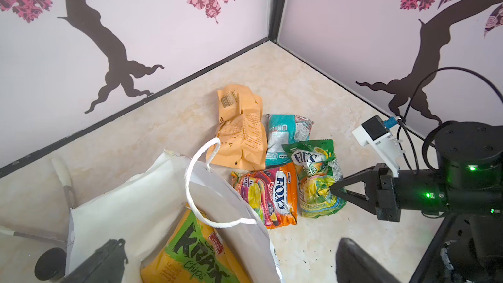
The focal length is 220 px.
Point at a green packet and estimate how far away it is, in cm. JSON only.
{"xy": [311, 154], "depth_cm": 43.8}
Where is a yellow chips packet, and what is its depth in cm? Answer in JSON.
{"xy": [196, 280], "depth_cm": 36.2}
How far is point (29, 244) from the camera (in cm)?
43.7
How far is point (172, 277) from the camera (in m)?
0.36
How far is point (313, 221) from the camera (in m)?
0.47
